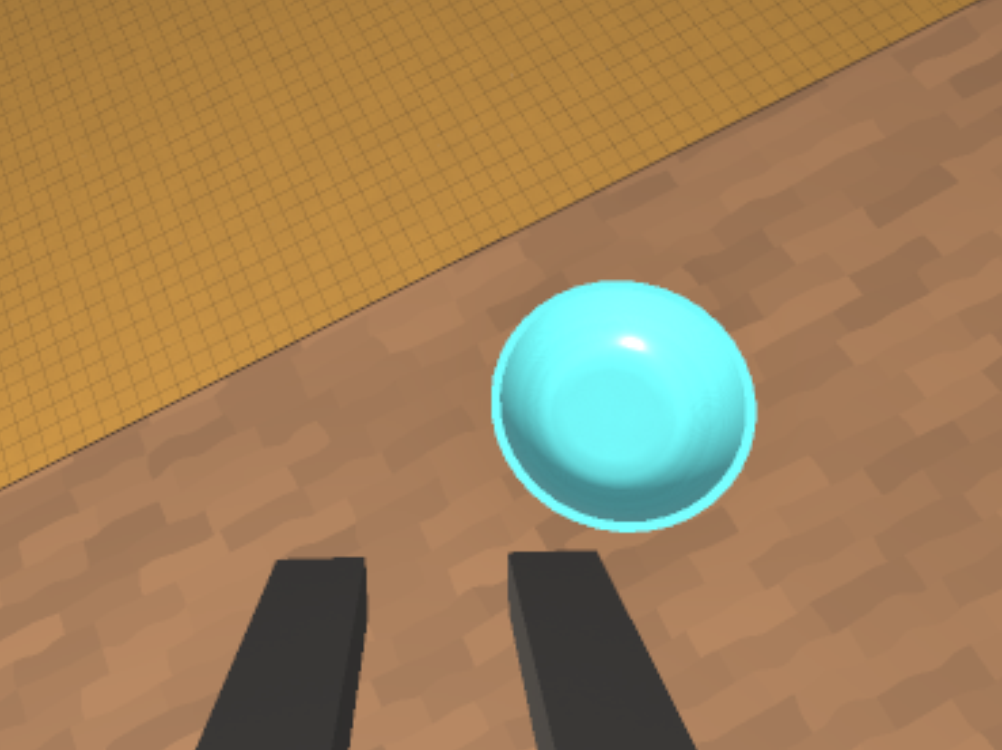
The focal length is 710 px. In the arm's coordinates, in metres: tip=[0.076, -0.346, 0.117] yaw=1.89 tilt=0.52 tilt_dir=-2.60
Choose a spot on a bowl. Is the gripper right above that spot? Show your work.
Bowl: pixel (623, 406)
Where the gripper would land: (487, 581)
Error right in the image ≈ 0.050 m
Error up in the image ≈ 0.057 m
Image right, in the arm's axes = (cos(yaw), sin(yaw)) = (cos(1.89), sin(1.89)) = (-0.314, 0.949)
Image up, in the arm's axes = (-sin(yaw), cos(yaw)) = (-0.949, -0.314)
Move = error right × image right + error up × image up = 0.050 × (-0.314, 0.949) + 0.057 × (-0.949, -0.314) = (-0.070, 0.030) m
Goal = tip + move = (0.076, -0.346) + (-0.070, 0.030) = (0.006, -0.316) m
Length of the move = √((-0.070)² + 0.030²) = 0.076 m
Lined up (within 0.02 m)? 0.076 ≥ 0.02, so no
